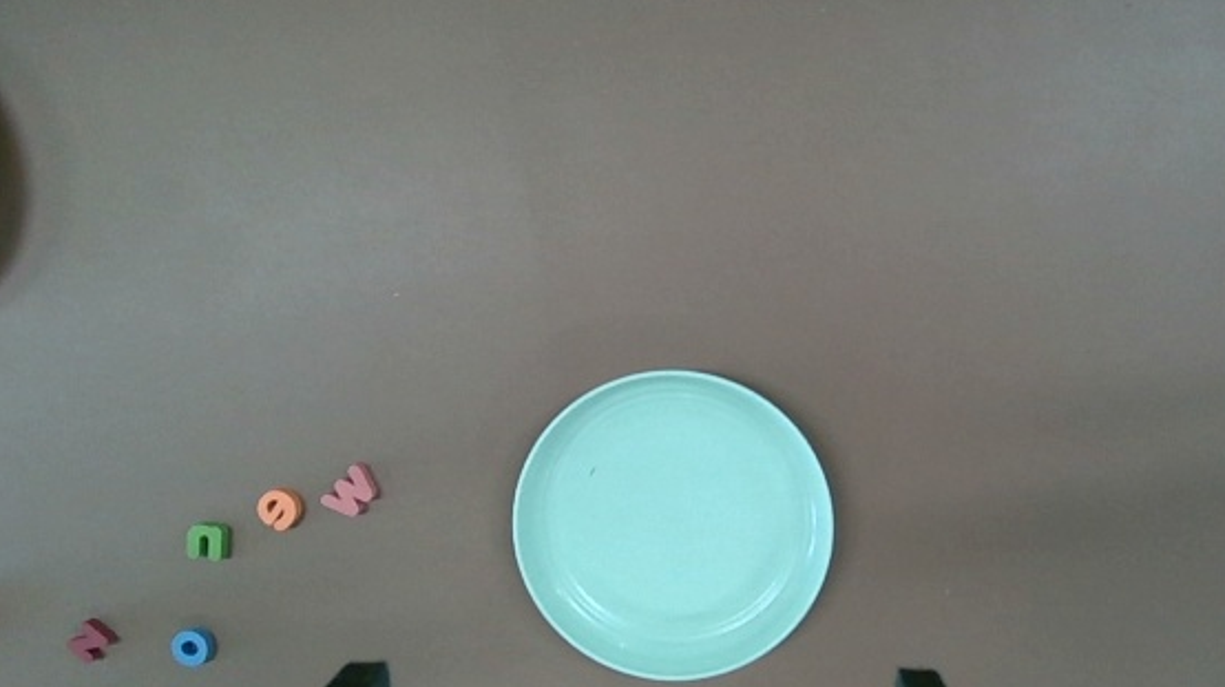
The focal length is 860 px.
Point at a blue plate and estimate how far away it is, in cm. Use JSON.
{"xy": [673, 506], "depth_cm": 54.8}
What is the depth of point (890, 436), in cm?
54.1
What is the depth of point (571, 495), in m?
0.549
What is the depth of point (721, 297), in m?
0.534
